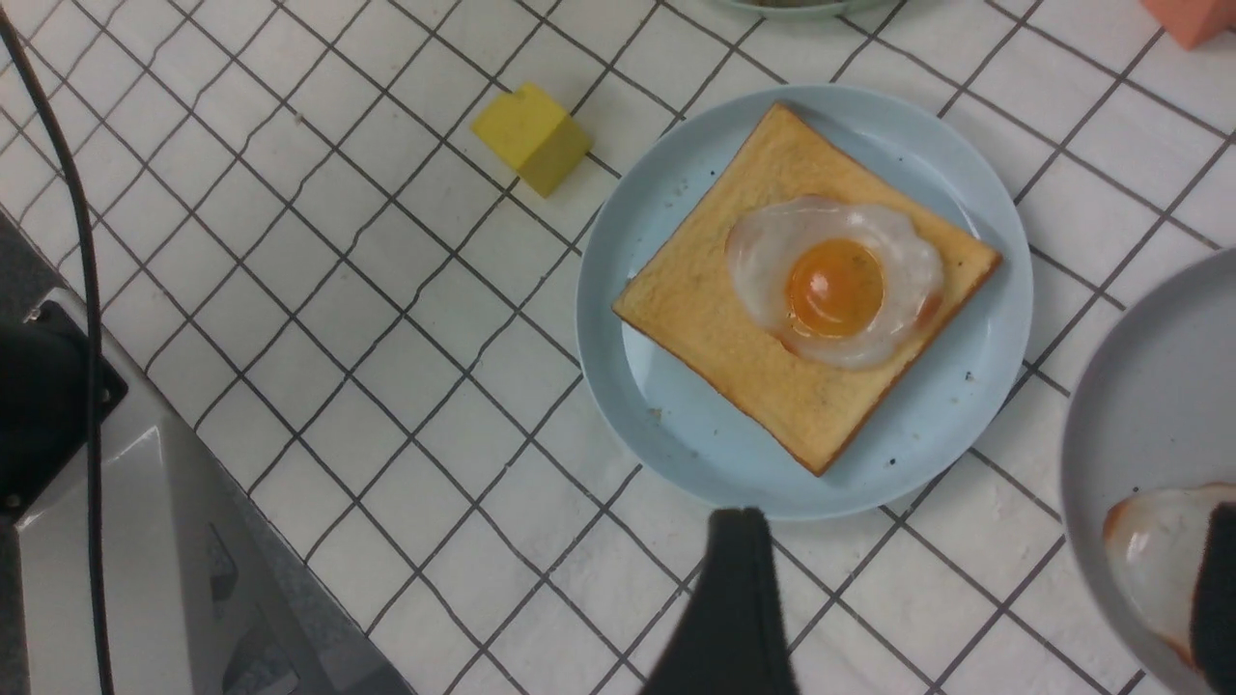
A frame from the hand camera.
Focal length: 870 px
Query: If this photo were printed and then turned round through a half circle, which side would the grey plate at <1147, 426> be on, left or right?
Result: left
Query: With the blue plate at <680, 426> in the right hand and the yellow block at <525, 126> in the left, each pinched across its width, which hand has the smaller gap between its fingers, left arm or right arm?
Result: left arm
